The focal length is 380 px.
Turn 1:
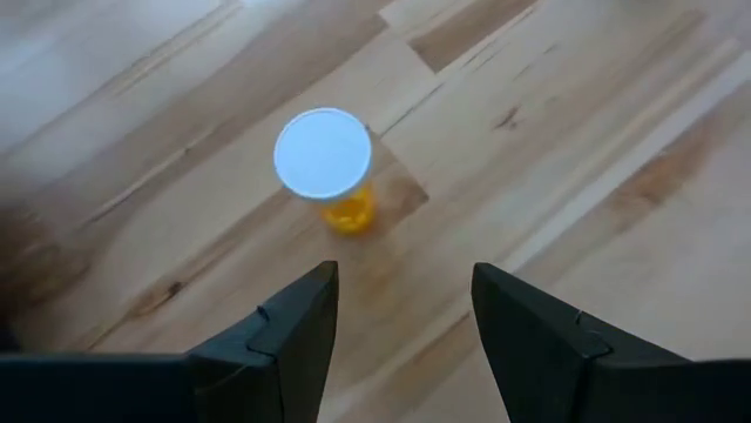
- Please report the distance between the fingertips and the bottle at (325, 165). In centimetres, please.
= 4.1
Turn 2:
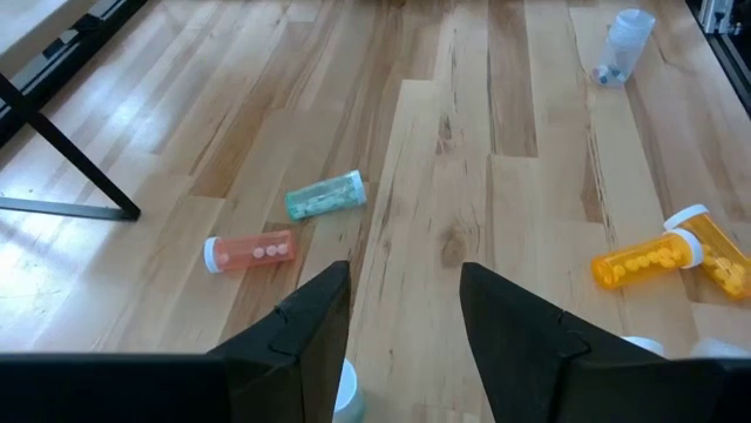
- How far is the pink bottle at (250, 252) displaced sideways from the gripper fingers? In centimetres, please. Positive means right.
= -10.6
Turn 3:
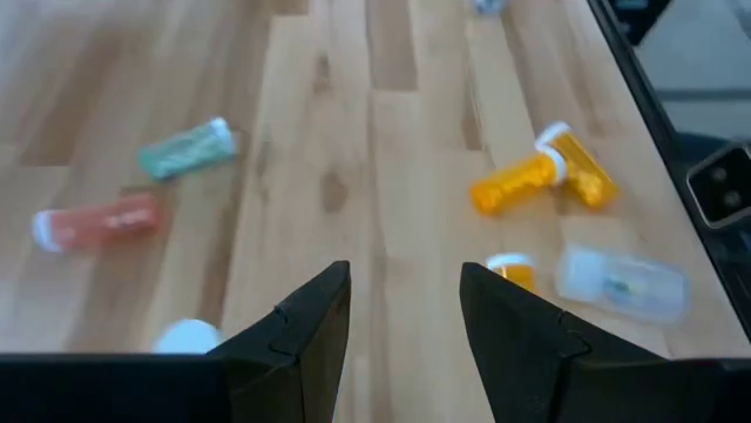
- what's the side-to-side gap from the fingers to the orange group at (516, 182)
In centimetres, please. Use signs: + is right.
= +8.4
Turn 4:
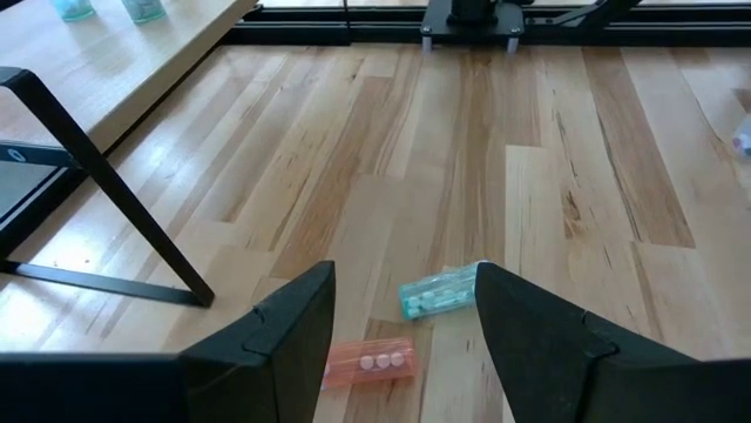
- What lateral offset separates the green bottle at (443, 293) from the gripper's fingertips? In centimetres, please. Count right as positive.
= +3.2
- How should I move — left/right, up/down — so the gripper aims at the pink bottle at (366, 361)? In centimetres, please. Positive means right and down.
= -1.7, +10.6
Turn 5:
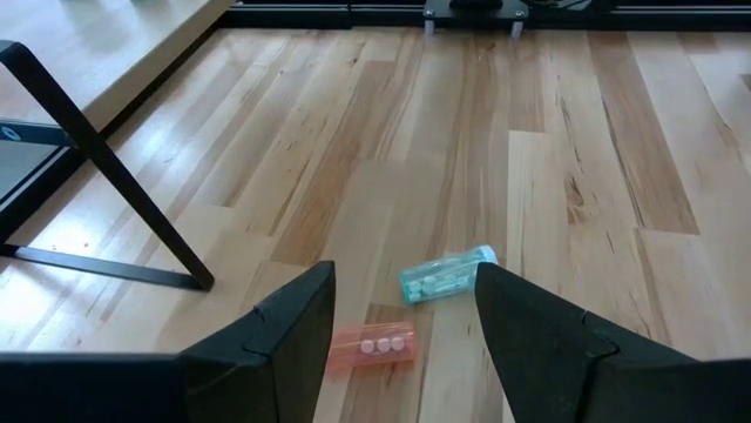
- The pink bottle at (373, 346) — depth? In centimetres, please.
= 22.7
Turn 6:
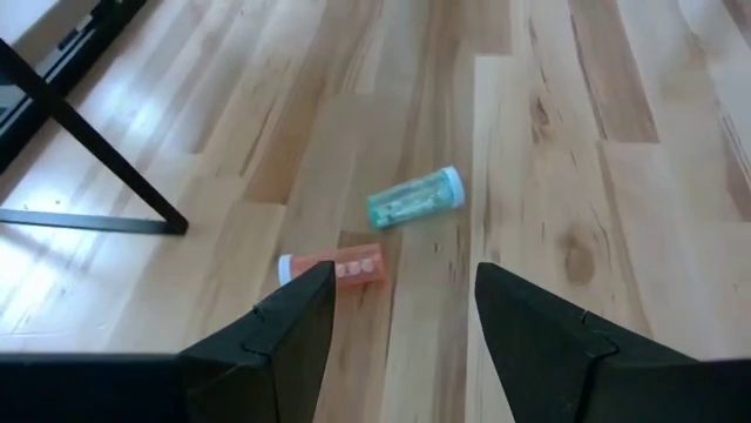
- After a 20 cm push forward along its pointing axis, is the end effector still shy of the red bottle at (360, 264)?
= No.
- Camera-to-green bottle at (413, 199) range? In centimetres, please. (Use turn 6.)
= 25.0
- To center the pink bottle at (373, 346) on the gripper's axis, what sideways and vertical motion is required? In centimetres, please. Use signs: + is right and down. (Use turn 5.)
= -1.3, +9.6
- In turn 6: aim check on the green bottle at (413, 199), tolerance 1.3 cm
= No.
